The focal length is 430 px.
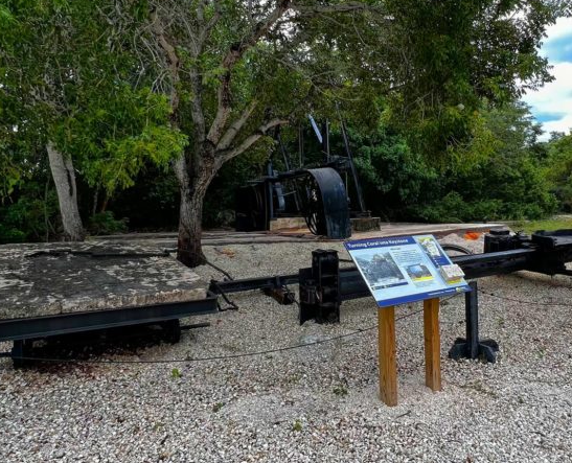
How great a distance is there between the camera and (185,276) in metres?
3.90

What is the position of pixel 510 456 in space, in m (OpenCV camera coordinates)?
(1.14, 1.14, 2.17)

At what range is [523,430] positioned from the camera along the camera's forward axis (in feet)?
7.83

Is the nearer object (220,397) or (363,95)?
(220,397)

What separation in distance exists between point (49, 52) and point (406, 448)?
4100 millimetres

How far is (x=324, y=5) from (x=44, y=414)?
533cm

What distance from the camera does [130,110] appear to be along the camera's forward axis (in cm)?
354

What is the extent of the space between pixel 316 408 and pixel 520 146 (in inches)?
724

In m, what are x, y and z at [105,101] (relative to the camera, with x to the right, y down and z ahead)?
(-1.46, -1.05, 3.52)

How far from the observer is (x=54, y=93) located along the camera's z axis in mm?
4139

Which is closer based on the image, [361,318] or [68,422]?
[68,422]

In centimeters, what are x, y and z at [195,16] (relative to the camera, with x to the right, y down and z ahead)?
(-136, -323, 640)

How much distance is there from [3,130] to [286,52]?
4.08m

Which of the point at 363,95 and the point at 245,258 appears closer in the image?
the point at 363,95

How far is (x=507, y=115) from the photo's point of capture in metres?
18.1

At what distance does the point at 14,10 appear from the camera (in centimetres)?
292

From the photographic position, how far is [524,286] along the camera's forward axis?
229 inches

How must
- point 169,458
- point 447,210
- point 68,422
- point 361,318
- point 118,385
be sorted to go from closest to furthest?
point 169,458 → point 68,422 → point 118,385 → point 361,318 → point 447,210

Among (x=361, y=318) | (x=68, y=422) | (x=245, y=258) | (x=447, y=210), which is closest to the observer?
(x=68, y=422)

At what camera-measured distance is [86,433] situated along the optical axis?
2.57m

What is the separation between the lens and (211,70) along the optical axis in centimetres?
487

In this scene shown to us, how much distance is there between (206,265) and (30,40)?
410 centimetres

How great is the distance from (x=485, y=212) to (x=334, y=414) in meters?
15.2
